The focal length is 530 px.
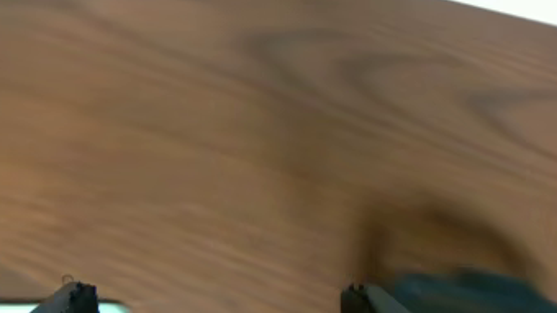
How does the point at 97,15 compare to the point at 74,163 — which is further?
the point at 97,15

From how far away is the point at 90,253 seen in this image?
1.312 feet

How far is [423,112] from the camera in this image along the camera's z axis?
47.0 cm

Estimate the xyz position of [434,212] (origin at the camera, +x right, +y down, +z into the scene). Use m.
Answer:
(0.121, 0.043, 0.441)

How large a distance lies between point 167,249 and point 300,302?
10.7 centimetres

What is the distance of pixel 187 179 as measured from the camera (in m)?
0.427

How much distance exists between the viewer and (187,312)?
0.393 metres

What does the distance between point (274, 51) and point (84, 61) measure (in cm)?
17.0

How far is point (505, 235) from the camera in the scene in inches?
17.35

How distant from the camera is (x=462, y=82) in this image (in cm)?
48.3

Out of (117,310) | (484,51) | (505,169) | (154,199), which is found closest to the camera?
(117,310)

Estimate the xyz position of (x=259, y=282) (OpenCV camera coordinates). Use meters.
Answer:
(-0.016, 0.094, 0.407)

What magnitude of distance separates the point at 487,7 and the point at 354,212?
238 mm

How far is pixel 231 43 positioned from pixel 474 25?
22.4cm

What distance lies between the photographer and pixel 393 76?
47.9cm

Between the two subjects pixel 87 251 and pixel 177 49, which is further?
pixel 177 49

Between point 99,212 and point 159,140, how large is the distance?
7.6cm

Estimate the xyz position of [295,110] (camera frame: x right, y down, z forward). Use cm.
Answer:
(1.3, -4.0, 45.8)

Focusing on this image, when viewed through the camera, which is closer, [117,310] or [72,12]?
[117,310]

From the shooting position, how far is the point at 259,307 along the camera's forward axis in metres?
0.401

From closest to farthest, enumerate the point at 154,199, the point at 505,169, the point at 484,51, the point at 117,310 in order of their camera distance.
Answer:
1. the point at 117,310
2. the point at 154,199
3. the point at 505,169
4. the point at 484,51

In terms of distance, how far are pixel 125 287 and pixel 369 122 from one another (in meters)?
0.239

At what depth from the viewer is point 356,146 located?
0.453 meters
